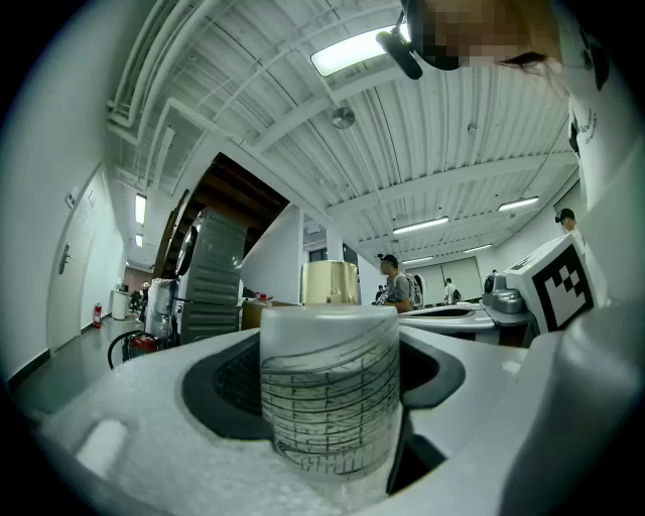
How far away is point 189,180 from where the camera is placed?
1.516 meters

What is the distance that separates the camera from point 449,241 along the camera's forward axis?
4.135m

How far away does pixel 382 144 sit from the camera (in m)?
1.530

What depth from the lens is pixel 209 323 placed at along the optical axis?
100.1 centimetres

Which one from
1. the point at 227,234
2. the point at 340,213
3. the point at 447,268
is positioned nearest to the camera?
the point at 227,234

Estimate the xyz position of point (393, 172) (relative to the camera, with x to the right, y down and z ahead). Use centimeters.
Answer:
(101.5, -121.3, 194.6)

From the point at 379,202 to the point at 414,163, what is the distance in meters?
0.780

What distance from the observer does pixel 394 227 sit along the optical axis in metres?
3.474

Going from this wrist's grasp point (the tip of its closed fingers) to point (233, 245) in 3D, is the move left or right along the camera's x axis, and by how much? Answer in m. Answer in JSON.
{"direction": "left", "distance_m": 0.874}

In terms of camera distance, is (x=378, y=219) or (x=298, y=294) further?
(x=378, y=219)

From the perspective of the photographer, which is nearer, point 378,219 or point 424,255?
point 378,219

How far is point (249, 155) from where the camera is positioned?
1.358 meters

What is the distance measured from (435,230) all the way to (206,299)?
462.3cm

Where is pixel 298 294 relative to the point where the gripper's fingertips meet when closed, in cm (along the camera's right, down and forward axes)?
(-33.2, 45.3, 181.7)

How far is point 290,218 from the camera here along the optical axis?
7.812 feet

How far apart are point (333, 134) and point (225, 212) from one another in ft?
5.650

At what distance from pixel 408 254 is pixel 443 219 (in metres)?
2.378

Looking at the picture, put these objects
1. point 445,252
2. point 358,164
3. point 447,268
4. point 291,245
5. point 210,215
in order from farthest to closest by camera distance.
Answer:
1. point 447,268
2. point 445,252
3. point 291,245
4. point 358,164
5. point 210,215

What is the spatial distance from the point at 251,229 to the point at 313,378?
2689 millimetres

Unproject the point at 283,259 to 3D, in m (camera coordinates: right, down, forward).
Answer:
(-0.591, 0.053, 2.203)

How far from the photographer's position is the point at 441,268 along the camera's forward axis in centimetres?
480.4

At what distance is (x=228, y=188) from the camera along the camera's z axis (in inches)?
68.37

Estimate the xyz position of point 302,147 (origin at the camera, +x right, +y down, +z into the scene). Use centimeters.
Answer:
(-24.8, -128.7, 157.6)

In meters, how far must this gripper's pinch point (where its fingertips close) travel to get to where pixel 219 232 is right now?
1.488

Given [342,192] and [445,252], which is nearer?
[342,192]

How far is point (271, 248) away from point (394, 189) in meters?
2.174

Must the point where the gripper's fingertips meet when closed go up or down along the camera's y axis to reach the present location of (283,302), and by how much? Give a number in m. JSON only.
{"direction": "down", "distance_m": 0.582}
